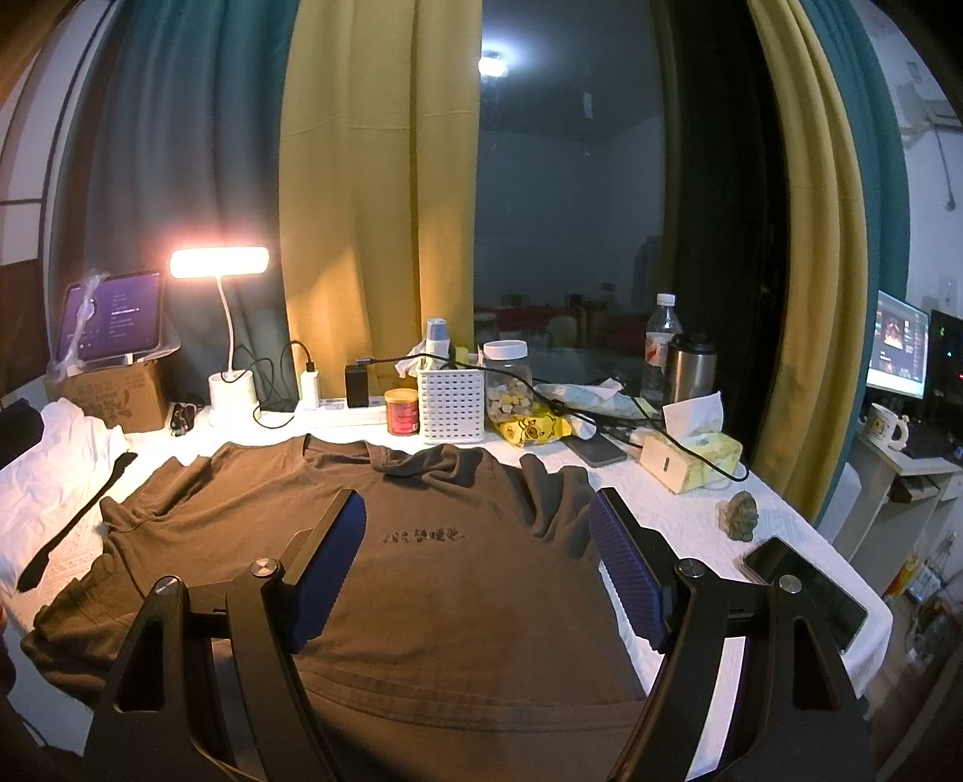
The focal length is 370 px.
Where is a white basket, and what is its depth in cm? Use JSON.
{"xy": [449, 394], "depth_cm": 52.7}
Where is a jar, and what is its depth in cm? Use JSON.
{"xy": [510, 400], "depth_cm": 54.4}
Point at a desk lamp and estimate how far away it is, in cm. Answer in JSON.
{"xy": [232, 389], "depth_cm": 57.1}
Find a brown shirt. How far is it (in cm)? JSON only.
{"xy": [469, 652], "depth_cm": 22.2}
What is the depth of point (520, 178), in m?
0.742
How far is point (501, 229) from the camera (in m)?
0.761
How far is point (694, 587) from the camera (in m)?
0.062
